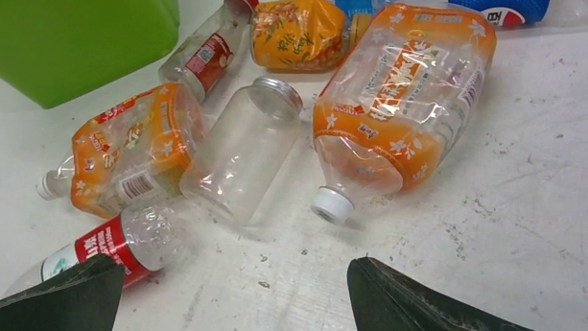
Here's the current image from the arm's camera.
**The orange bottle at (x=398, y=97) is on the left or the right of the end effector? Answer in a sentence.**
Horizontally, the orange bottle at (x=398, y=97) is offset from the gripper to the right.

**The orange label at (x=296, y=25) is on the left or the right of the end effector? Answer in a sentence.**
Horizontally, the orange label at (x=296, y=25) is offset from the gripper to the right.

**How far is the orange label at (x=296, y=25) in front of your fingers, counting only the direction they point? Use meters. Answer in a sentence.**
Measured along the approach axis, the fingertips are short of the orange label at (x=296, y=25) by 0.316 meters.

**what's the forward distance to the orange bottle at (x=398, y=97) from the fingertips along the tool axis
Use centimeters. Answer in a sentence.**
Looking down the gripper's axis, the fingertips are behind the orange bottle at (x=398, y=97) by 19.2 centimeters.

